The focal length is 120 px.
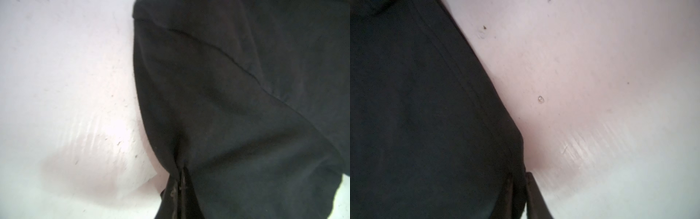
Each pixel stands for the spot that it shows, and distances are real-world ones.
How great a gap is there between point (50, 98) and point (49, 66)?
21mm

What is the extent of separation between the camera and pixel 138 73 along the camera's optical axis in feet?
0.292

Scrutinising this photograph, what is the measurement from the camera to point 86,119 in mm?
89

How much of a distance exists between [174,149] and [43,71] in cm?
10.5

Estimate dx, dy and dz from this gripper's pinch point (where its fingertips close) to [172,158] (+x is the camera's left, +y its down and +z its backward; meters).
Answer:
(0.002, -0.013, -0.003)

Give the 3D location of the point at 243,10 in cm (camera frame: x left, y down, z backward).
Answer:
(-4.9, -6.6, -8.9)

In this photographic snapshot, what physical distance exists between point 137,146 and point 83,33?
8.3 cm

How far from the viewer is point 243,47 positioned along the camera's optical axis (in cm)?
9.1

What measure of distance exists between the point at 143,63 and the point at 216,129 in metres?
0.072

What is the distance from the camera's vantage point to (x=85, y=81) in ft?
0.284

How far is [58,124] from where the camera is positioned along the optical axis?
0.288 feet

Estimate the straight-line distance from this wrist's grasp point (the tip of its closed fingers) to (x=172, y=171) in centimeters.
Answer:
0.9

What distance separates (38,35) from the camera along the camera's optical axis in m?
0.081

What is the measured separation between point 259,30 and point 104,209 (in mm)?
178

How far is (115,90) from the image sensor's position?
0.294ft

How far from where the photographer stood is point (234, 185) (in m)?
0.105

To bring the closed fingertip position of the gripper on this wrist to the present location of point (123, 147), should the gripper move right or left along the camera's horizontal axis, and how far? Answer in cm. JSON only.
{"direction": "left", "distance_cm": 3.9}

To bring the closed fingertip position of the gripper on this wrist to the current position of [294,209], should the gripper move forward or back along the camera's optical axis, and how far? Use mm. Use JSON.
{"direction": "forward", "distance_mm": 22}

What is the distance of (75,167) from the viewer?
0.303 feet

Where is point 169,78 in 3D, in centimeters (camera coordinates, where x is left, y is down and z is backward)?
(0.4, -2.1, -9.1)

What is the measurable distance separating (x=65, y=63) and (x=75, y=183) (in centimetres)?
8.2

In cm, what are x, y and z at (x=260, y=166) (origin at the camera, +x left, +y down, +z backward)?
(-7.2, 4.6, -10.4)
